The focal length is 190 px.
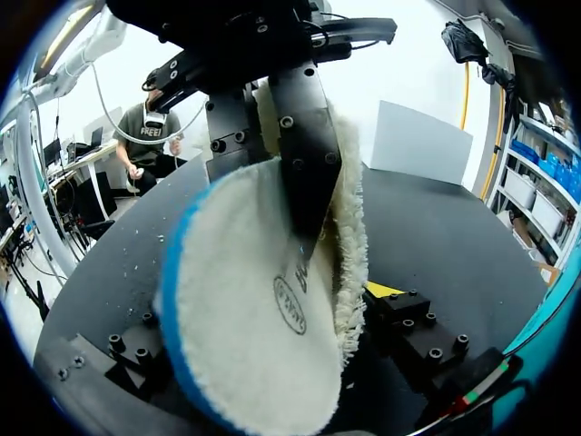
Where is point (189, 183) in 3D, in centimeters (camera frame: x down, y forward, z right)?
(-4.8, 26.0, -15.4)

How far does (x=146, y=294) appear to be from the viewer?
0.10 metres

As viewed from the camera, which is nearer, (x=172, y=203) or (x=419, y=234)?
(x=419, y=234)

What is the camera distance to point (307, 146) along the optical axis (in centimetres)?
7.0

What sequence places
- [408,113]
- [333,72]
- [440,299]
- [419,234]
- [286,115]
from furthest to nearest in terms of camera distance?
[333,72]
[408,113]
[419,234]
[440,299]
[286,115]

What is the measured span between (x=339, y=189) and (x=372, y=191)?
0.20m

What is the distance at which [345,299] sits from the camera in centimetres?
7.8

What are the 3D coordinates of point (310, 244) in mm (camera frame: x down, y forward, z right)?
(12, 79, 8)

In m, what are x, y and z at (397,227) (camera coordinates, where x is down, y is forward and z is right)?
(0.014, 0.189, 0.118)

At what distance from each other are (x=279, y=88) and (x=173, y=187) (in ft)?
0.83

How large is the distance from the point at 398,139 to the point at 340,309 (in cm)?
36.3

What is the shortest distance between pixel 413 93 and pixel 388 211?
1.71 m

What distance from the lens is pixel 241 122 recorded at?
7.4cm

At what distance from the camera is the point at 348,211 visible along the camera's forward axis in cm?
8.7

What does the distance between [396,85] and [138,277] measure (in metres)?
1.84

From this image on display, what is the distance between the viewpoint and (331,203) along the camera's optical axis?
8.8 centimetres

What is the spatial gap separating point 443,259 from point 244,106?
0.21 meters

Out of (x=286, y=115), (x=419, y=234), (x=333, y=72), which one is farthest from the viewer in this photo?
(x=333, y=72)

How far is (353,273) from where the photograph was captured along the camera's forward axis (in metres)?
0.08

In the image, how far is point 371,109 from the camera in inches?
12.80

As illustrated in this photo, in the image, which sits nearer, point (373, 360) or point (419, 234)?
point (373, 360)

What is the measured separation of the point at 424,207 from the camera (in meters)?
0.23

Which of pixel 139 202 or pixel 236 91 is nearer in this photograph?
pixel 236 91
